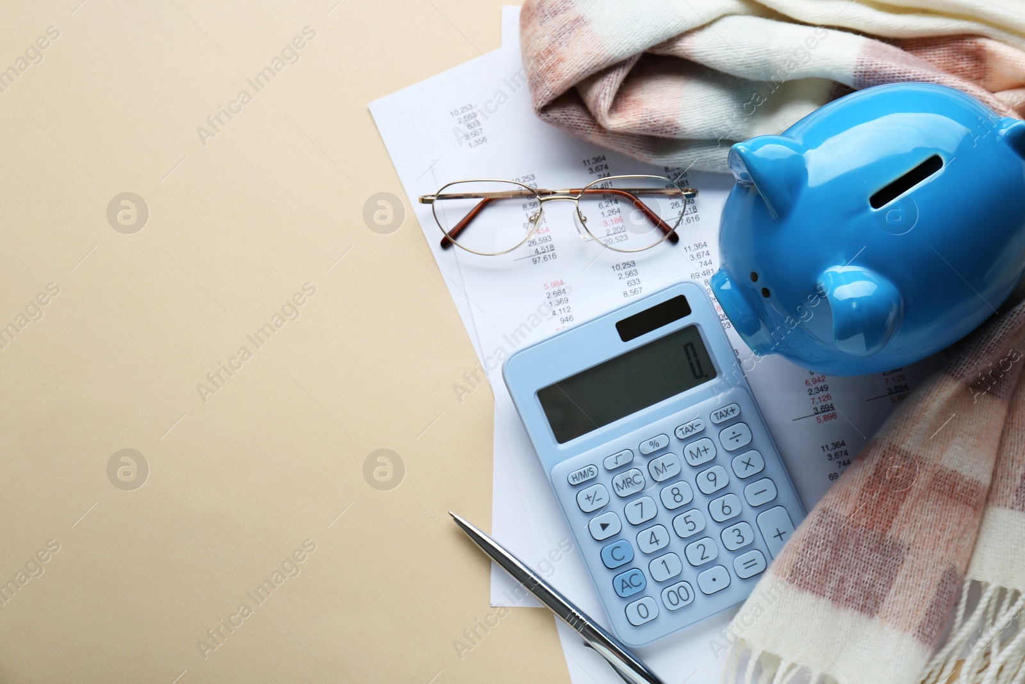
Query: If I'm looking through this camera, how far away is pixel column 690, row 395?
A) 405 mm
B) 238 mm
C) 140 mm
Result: A
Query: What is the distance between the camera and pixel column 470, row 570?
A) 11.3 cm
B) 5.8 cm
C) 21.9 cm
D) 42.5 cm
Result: D
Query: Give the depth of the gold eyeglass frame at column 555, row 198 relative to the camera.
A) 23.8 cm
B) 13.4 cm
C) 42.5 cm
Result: C
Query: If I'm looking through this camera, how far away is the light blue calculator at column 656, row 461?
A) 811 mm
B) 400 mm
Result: B
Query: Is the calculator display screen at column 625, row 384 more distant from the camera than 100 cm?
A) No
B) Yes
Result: A
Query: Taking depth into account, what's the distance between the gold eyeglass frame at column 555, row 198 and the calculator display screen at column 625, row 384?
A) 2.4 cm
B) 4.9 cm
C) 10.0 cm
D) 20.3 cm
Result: C
